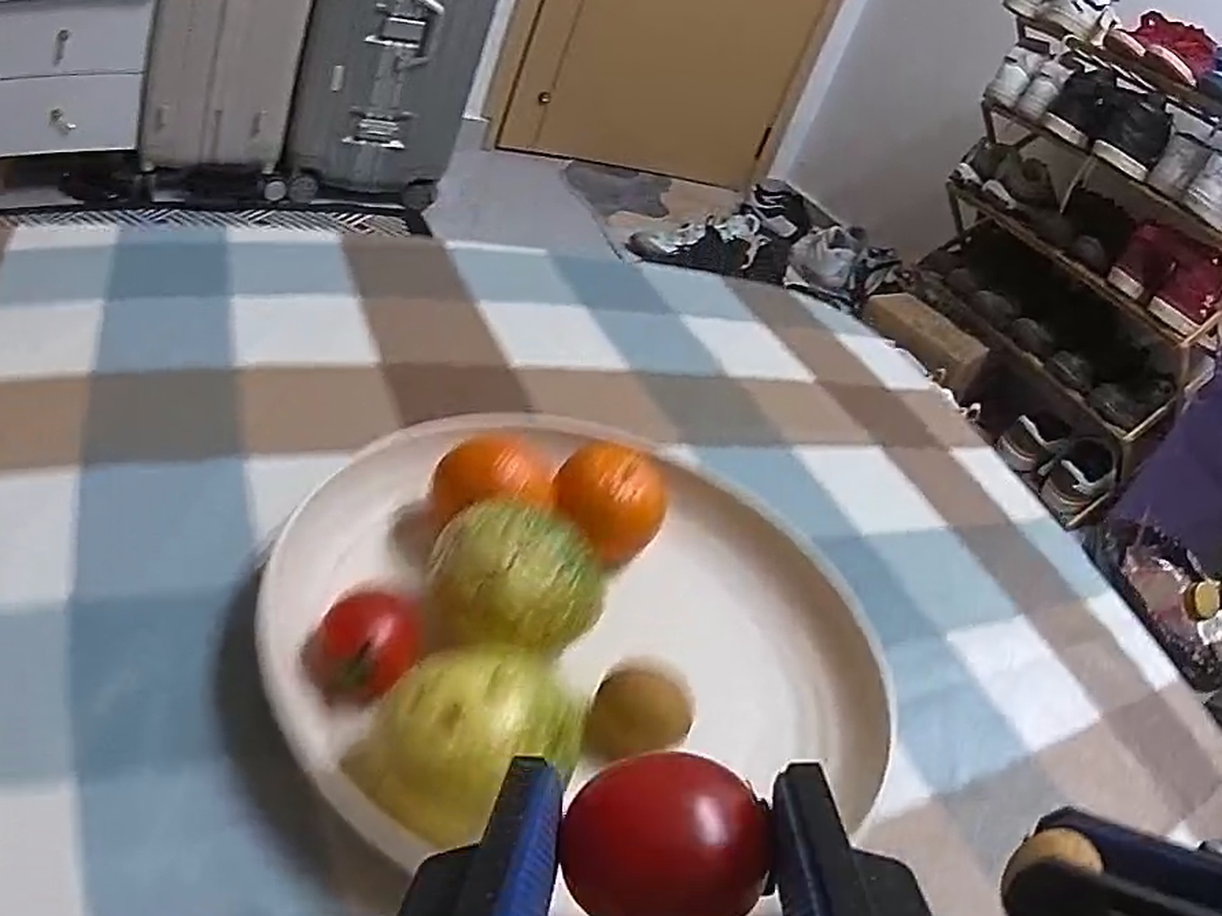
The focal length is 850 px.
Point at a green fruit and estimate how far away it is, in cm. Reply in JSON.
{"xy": [516, 575], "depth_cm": 22.8}
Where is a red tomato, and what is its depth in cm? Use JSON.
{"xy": [668, 841], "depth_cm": 11.3}
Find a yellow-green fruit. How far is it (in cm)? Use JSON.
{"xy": [645, 710], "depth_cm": 23.4}
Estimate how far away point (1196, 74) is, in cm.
117.1
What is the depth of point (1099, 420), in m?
1.507
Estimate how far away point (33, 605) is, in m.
0.206
